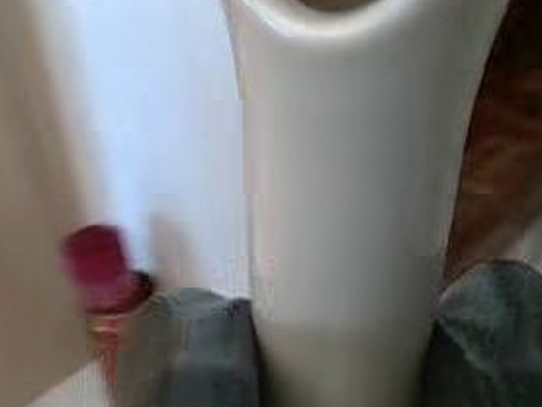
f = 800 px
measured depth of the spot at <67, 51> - 104.6 centimeters
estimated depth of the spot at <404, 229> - 7.7 centimeters
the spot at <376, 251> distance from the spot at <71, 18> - 99.2 centimeters
